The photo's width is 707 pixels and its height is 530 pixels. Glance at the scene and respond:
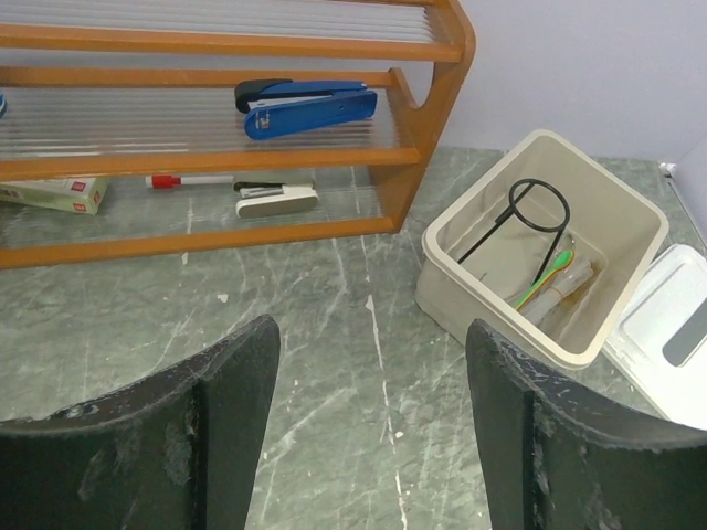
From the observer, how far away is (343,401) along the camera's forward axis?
53.8cm

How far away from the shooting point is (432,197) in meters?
0.720

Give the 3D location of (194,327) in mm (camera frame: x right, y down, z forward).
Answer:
(-179, 71, 556)

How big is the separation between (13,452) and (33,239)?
0.630m

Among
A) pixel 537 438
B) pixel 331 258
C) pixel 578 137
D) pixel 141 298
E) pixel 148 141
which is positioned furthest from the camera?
pixel 578 137

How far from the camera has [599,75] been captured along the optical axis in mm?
689

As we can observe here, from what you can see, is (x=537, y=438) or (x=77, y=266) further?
(x=77, y=266)

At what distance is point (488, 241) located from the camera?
0.679 metres

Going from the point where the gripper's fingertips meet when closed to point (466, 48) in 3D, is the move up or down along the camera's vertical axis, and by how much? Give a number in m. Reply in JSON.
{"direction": "up", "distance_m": 0.210}

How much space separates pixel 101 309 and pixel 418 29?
45.3 centimetres

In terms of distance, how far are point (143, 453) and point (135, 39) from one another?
369mm

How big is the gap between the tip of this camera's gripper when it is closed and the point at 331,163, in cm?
38.8

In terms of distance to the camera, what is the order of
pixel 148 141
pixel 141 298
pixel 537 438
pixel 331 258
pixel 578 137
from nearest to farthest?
pixel 537 438
pixel 148 141
pixel 141 298
pixel 331 258
pixel 578 137

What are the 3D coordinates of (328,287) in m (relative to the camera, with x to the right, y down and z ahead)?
(-0.030, 0.029, 0.611)

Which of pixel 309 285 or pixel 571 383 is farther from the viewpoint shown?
pixel 309 285

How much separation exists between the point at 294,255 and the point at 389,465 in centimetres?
28.1

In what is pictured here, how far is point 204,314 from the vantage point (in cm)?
56.7

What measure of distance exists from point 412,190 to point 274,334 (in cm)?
46.2

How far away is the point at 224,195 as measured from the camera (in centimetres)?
65.3

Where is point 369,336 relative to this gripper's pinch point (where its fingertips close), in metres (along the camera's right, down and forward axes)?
(0.014, 0.069, 0.435)

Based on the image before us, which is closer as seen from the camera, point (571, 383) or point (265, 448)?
point (571, 383)

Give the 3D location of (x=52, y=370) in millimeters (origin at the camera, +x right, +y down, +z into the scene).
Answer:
(-307, 108, 509)

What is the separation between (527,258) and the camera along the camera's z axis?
676 millimetres

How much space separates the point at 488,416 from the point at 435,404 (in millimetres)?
463

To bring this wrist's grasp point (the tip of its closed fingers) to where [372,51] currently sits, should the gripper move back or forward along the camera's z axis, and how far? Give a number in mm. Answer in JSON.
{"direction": "forward", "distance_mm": 258}

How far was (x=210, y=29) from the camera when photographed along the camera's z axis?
0.405 metres

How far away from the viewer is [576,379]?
0.598 metres
